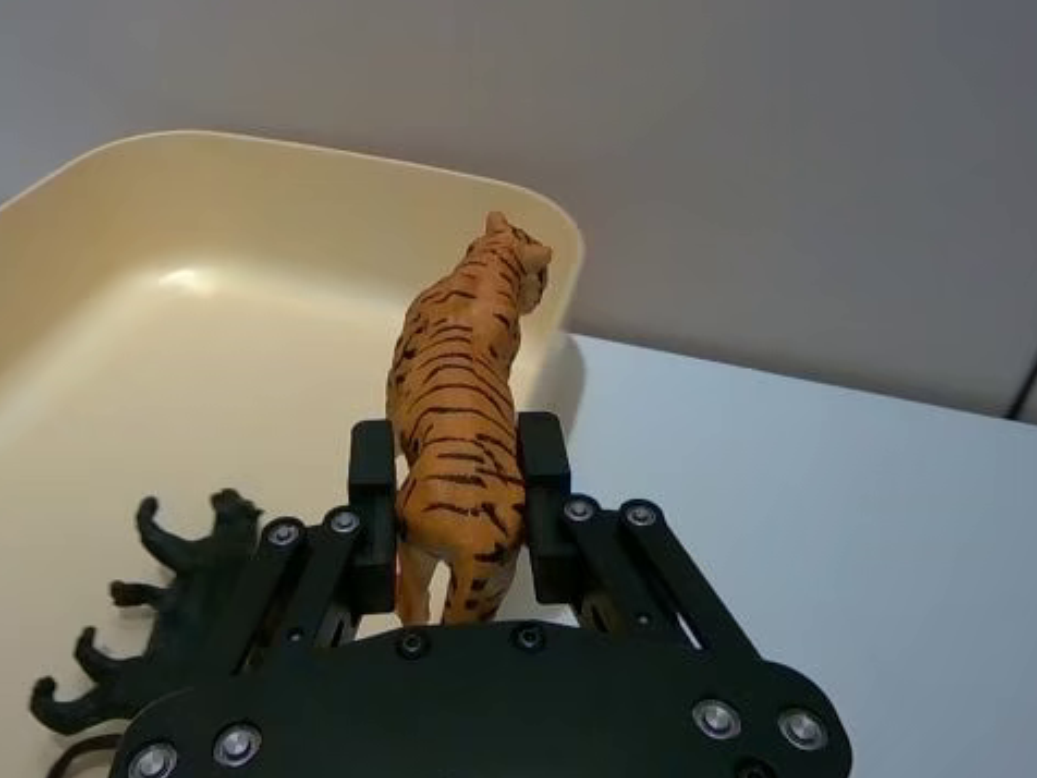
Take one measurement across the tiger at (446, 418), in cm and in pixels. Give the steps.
Real size ≈ 2.6 cm
Opposite edges: (386, 412), (518, 425)
Size in pixels = sqrt((518 - 386)^2 + (425 - 412)^2) = 133 px
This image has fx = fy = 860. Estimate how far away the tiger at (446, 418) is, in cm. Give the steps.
Distance = focal length * real size / size in pixels = 860 * 2.6 / 133 = 16.8 cm
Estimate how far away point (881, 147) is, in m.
0.342
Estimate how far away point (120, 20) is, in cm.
41.0
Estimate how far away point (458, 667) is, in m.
0.111
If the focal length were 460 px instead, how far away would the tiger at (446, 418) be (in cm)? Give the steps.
Distance = focal length * real size / size in pixels = 460 * 2.6 / 133 = 9.0 cm
